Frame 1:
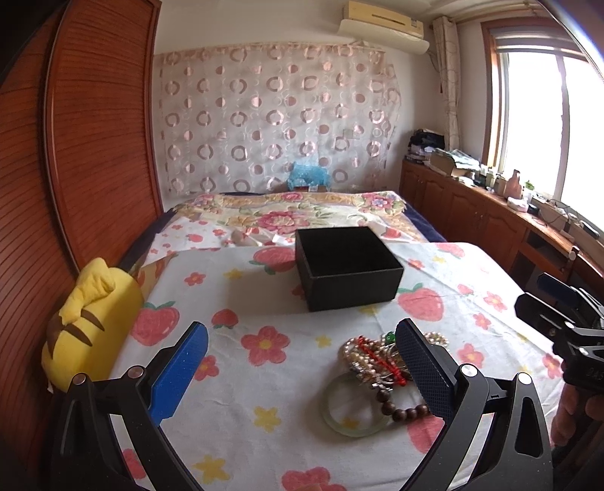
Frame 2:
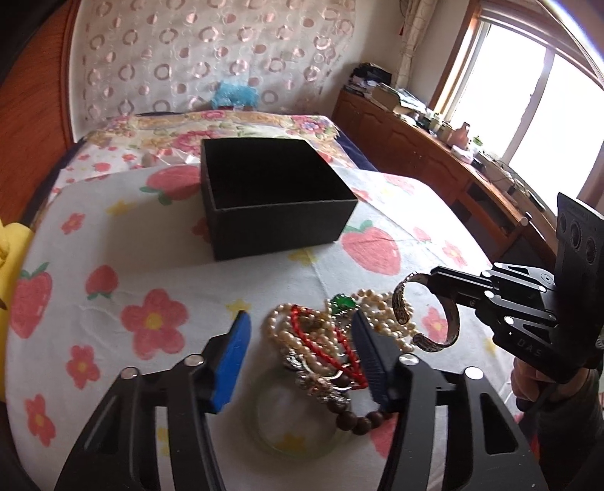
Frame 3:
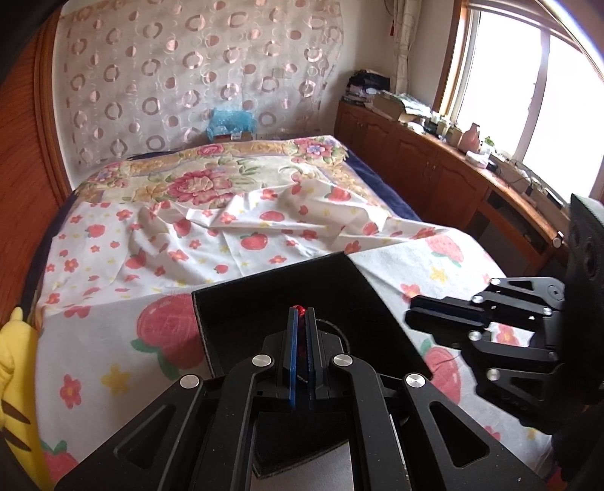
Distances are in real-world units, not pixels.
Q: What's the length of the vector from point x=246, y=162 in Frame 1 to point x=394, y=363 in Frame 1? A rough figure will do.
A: About 7 feet apart.
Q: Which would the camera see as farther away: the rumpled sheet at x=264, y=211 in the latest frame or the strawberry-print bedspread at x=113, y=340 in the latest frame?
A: The rumpled sheet is the farther one.
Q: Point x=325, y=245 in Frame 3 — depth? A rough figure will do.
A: Maybe 2 feet.
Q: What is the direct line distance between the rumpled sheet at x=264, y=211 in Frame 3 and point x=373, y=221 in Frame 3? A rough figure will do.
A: 1 foot or so.
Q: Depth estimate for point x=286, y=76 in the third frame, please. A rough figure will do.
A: 5 feet from the camera.
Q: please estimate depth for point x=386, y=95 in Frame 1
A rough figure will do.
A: Roughly 6 feet from the viewpoint.
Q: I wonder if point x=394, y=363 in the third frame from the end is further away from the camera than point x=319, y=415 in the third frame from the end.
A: yes
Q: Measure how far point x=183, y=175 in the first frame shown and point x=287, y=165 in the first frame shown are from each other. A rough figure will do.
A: roughly 3 feet
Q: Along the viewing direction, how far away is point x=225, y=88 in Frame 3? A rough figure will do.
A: 4 feet from the camera.
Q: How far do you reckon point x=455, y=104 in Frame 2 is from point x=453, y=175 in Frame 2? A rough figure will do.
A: Looks like 3 feet.
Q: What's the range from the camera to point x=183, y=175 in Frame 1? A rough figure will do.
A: The depth is 6 feet.
